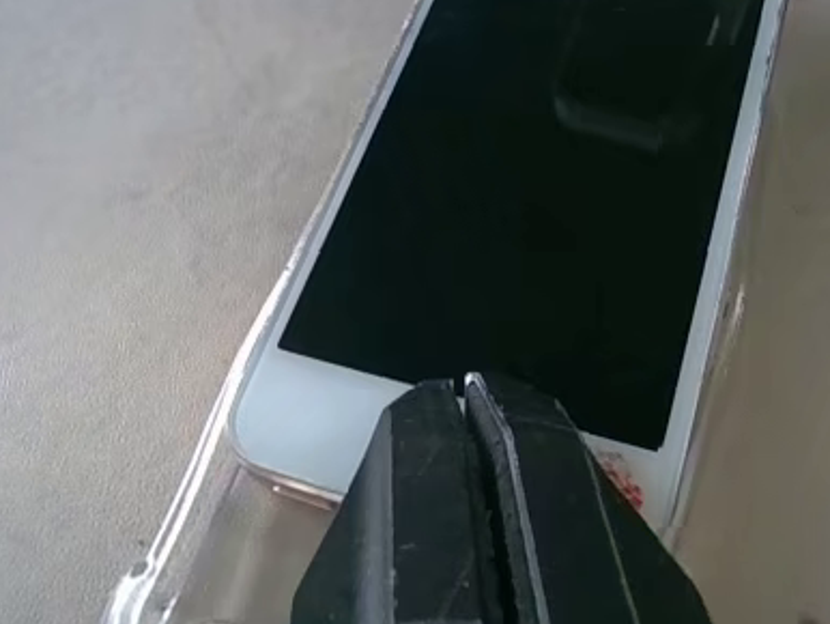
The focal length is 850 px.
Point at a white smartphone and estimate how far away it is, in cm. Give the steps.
Position in the image: (527, 216)
Edges: (353, 143), (733, 235)
Span in pixels = sqrt((733 - 353)^2 + (235 - 143)^2) = 391 px
Actual span: about 5.6 cm
Distance from the camera = focal length * actual span / span in pixels = 850 * 5.6 / 391 = 12.2 cm
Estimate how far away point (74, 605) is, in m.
0.104
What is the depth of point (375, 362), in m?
0.113
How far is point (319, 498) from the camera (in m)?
0.106
